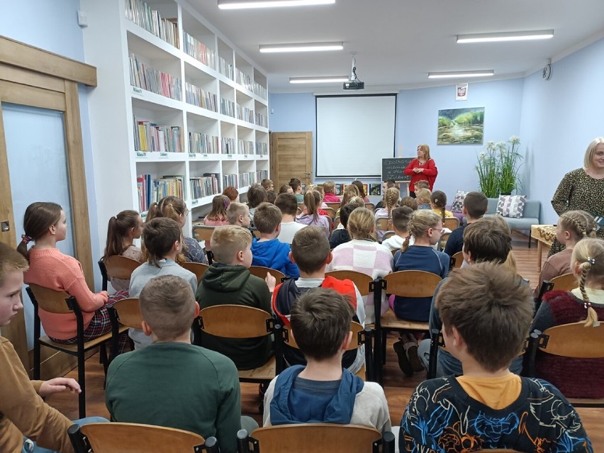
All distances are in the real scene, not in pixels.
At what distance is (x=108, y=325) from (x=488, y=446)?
226 centimetres

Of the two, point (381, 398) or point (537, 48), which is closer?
point (381, 398)

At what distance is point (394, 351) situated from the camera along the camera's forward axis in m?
3.29

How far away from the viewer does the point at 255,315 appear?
1871 millimetres

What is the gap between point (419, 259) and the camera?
2594 mm

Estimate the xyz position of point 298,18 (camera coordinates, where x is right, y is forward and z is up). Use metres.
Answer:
(-0.04, 4.97, 2.55)

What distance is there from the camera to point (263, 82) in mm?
8773

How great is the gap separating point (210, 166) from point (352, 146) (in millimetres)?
5380

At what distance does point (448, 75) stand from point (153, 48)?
6.65 metres

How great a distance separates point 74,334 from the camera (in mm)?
2365

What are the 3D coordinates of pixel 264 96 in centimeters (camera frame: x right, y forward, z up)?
(-79, 859, 276)

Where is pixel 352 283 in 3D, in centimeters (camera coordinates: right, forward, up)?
(24, 196, -28)

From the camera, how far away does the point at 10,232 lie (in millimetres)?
2531

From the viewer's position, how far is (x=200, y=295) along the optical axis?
2082mm

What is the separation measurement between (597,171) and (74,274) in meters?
3.97

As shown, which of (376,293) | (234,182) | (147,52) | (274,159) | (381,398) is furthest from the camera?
(274,159)

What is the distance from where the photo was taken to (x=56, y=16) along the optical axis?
298 cm

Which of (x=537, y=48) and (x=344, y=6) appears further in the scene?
(x=537, y=48)

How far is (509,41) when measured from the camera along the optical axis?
6215 millimetres

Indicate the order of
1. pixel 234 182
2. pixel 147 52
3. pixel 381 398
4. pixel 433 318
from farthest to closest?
pixel 234 182, pixel 147 52, pixel 433 318, pixel 381 398

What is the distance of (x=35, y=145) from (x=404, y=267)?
8.72 ft

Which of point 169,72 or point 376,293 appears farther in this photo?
point 169,72

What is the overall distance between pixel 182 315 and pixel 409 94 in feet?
33.1
